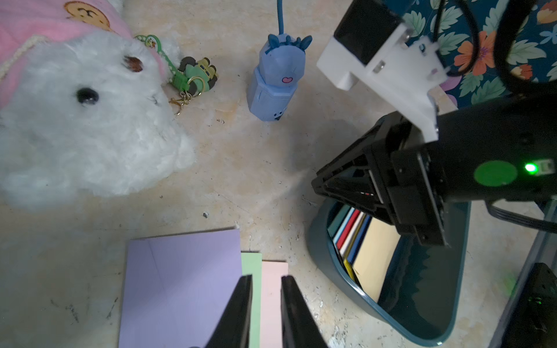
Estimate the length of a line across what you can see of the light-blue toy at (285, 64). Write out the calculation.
Actual span ≈ 5.7 cm
Endpoints: (259, 56), (304, 71)
Span in pixels = sqrt((304 - 259)^2 + (71 - 56)^2) = 47 px
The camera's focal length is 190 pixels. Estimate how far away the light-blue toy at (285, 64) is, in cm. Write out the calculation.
Depth = focal length * actual span / span in pixels = 190 * 5.7 / 47 = 23.0 cm
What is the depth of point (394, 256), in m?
0.263
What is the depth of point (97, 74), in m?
0.140
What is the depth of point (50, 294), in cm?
16.6
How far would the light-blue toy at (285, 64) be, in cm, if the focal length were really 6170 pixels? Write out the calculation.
Depth = focal length * actual span / span in pixels = 6170 * 5.7 / 47 = 748.3 cm
